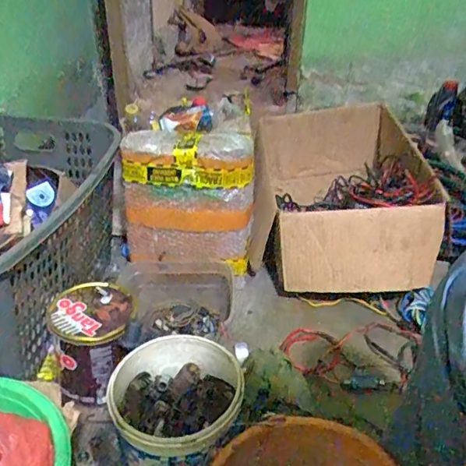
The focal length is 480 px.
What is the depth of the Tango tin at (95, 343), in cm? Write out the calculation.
Edge pixels: (90, 282), (90, 405)
Real size ≈ 21.7 cm
Size in pixels = 405 − 282 = 123 px
Distance from the camera = focal length × real size ÷ size in pixels = 480 × 21.7 ÷ 123 = 84.7 cm
